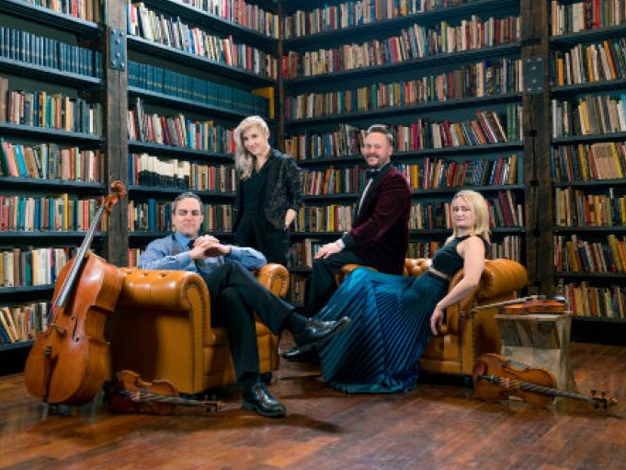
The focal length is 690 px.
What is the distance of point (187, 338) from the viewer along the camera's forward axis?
3033mm

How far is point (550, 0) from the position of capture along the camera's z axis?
5.07 m

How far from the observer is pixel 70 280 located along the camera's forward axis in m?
2.86

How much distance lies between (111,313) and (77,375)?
303 millimetres

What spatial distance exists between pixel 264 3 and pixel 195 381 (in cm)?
431

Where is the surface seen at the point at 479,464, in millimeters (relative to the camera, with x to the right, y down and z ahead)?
(543, 747, 2262)

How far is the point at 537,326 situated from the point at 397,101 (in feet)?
10.2

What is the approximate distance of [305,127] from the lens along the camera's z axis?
6.52 m

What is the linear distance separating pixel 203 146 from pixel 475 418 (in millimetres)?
3325

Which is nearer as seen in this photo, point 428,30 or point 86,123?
point 86,123

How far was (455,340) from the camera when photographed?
11.5ft

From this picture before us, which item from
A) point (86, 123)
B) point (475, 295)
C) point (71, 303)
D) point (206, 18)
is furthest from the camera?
point (206, 18)

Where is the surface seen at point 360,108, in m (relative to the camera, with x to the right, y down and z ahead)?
(0.41, -1.07, 5.90)

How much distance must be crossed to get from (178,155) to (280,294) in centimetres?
230

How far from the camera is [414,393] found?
336cm

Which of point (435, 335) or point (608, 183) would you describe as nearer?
point (435, 335)

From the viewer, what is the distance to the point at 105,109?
4563mm

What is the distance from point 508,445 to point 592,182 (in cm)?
296

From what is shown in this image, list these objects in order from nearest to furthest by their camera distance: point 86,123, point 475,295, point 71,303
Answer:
point 71,303
point 475,295
point 86,123

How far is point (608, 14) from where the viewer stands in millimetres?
4840

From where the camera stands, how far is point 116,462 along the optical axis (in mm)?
2299

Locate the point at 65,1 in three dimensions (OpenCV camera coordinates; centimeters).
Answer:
(-154, -146, 430)

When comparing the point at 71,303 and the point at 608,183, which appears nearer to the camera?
the point at 71,303
